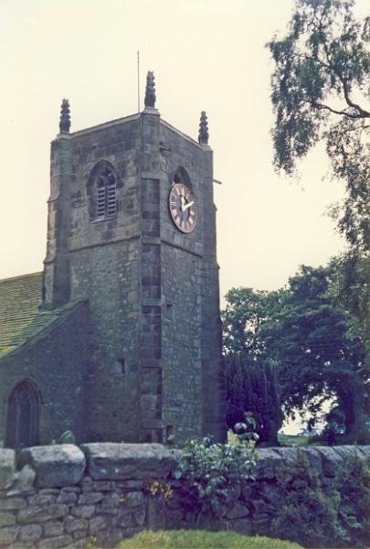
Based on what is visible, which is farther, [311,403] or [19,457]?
[311,403]

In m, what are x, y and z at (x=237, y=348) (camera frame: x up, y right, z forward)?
(-5.04, 3.57, 50.34)

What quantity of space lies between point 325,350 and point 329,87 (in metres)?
26.1

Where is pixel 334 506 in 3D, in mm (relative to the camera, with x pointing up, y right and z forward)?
(-2990, 1935, 9477)

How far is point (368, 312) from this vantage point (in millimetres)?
17734

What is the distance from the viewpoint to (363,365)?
41.7 metres

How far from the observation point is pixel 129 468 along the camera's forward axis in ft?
26.3

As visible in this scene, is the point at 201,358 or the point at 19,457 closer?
the point at 19,457

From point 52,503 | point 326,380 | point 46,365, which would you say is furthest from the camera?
point 326,380

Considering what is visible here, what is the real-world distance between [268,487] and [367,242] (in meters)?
9.60

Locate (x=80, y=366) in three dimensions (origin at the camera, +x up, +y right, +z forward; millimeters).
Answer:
(-2995, -3397, 23938)

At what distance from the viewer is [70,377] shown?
23422mm

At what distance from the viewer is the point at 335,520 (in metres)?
9.08

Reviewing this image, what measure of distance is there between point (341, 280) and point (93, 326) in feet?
30.3

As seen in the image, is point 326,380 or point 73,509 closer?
point 73,509

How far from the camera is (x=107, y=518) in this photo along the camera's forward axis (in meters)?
7.73

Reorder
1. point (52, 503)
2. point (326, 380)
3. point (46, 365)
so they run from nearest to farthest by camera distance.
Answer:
point (52, 503) → point (46, 365) → point (326, 380)

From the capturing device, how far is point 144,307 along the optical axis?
76.9 feet

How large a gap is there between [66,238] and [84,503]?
19.2m

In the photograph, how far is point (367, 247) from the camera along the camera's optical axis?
1767 centimetres

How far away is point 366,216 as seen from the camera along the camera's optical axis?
1783 cm

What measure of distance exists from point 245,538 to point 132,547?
1246 mm

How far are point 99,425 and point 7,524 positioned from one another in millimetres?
16869
